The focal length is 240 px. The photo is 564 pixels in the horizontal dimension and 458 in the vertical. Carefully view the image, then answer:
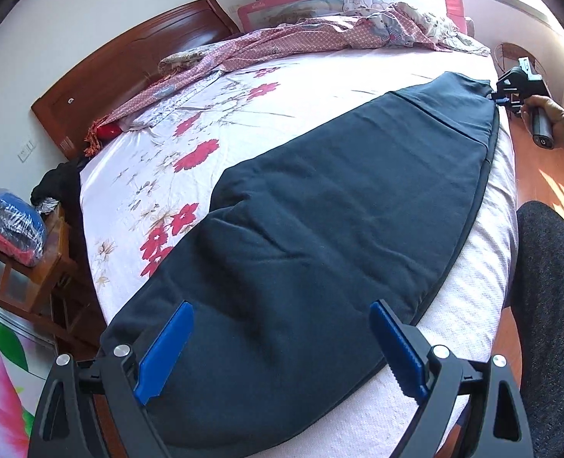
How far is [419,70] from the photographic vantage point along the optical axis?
45.5 centimetres

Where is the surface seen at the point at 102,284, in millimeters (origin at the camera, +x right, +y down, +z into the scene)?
(-293, 85, 296)

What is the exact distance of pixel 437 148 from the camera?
0.25 m

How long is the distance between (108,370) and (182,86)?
4.075 feet

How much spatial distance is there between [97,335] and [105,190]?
2.855 feet

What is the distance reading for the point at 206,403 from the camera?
13.6 cm

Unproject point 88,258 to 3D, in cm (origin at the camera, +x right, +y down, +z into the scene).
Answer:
(-39.1, 5.3, 35.7)

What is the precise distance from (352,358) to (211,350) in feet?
0.36

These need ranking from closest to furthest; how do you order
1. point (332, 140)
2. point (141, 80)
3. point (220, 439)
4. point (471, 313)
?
point (220, 439), point (471, 313), point (332, 140), point (141, 80)

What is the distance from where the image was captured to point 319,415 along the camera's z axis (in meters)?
0.13

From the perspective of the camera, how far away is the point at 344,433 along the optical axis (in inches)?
4.86

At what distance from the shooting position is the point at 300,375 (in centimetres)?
14.7

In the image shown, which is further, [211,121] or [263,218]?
[211,121]

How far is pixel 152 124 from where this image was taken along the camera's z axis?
76.4cm

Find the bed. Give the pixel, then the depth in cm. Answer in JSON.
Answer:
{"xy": [319, 98], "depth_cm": 44.1}

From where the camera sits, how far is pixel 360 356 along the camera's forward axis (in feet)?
0.49

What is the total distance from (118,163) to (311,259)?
30.36 inches

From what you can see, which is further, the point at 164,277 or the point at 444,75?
the point at 444,75
